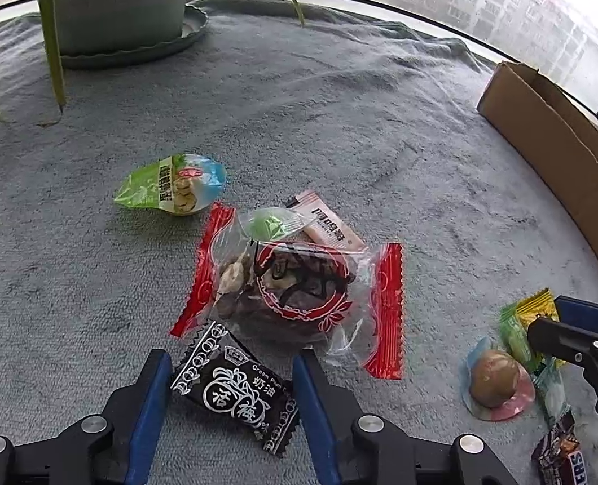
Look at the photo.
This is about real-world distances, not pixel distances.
Please compute the straight-line distance between the spot at pixel <245, 387> and the spot at pixel <4, 308>.
=> ~106mm
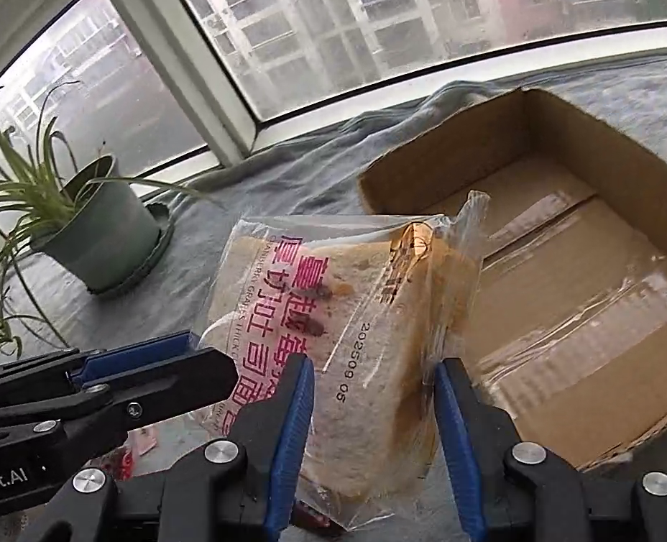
Please compute the straight-line distance between the spot at pixel <358, 243> and the spot at pixel <157, 248>.
=> ~423mm
